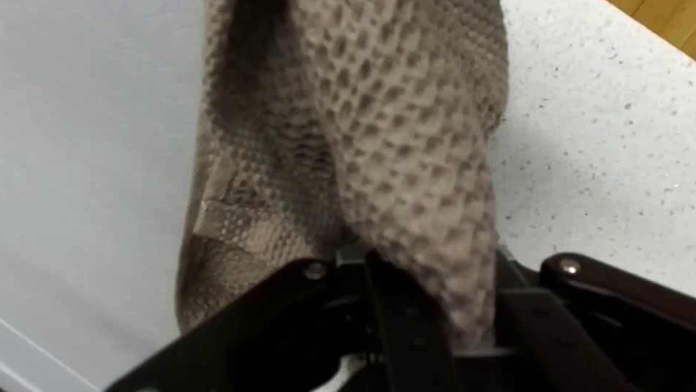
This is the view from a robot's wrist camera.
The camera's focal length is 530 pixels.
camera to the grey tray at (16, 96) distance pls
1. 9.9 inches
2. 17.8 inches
1

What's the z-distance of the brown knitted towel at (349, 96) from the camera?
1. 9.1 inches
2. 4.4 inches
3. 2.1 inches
2

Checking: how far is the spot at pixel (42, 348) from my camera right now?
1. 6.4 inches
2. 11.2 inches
2

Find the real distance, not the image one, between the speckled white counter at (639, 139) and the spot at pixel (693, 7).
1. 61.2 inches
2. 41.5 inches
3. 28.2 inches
2

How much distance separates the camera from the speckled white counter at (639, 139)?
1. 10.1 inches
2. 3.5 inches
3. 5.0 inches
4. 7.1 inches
1

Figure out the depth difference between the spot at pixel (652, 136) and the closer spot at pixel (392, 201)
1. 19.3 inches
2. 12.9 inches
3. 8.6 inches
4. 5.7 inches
4

